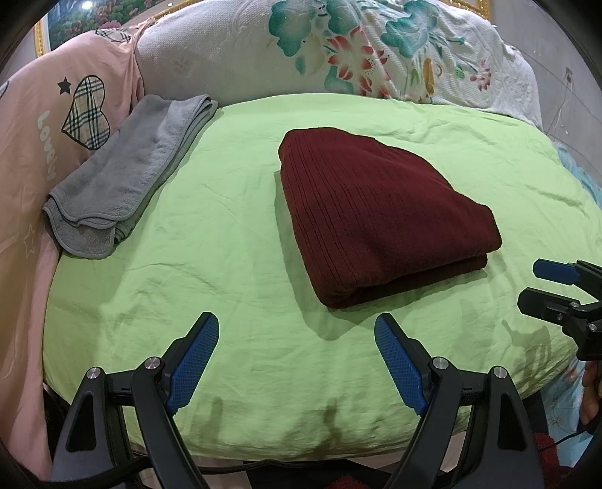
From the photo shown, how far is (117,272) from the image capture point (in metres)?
0.263

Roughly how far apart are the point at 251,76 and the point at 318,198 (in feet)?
1.710

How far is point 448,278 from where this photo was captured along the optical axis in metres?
0.219

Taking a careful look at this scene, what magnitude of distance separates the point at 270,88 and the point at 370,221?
54.9 cm

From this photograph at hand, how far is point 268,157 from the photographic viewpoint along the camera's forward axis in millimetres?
389

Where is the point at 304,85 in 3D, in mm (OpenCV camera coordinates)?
(21, -453, 512)

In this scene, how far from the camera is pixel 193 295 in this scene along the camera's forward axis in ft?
0.768

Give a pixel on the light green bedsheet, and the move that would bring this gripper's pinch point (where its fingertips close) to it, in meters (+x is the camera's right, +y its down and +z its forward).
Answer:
(211,241), offset (-0.108, -0.051, 0.153)

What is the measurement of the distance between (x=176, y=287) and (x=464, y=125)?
70.0 cm

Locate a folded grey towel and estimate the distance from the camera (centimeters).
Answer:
(124, 177), 33.7 centimeters

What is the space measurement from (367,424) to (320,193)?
210mm

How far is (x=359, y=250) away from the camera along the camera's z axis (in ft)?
0.582

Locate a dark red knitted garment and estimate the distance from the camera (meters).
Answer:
[380, 214], 0.188 meters

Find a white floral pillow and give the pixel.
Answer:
(339, 53)

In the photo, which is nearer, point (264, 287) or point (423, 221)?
point (423, 221)

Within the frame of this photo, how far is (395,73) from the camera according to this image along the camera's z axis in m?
0.462

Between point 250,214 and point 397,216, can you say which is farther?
point 250,214

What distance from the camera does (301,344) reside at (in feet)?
0.642

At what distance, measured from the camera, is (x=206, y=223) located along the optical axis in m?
0.305

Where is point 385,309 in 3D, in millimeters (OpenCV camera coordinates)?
(85, 53, 208)

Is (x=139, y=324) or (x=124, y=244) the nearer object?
(x=139, y=324)
